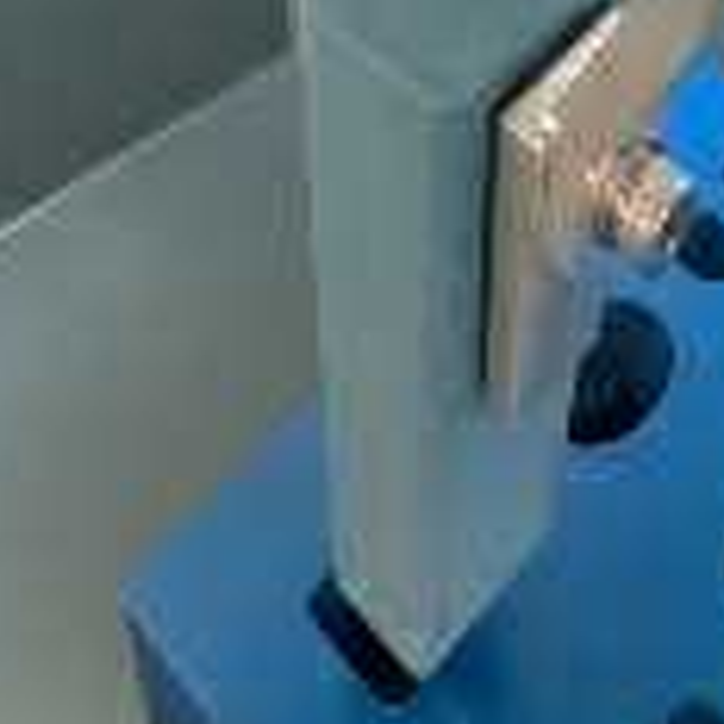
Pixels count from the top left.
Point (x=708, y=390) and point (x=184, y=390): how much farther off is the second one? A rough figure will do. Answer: approximately 61 millimeters
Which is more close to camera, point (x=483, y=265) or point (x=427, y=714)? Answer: point (x=483, y=265)
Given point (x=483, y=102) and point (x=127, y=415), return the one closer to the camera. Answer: point (x=483, y=102)
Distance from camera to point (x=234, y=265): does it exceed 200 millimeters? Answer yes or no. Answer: yes
